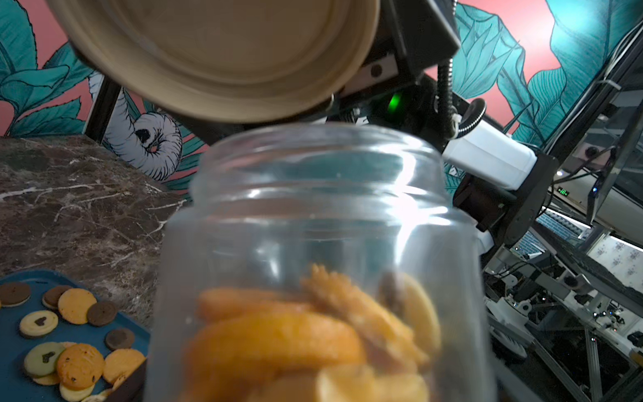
Report the depth value at point (73,334).
0.329 metres
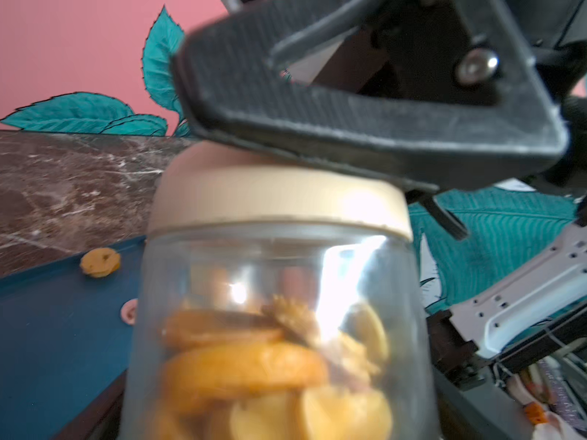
Report the depth value at the cream lid located at (275,202).
0.048 metres
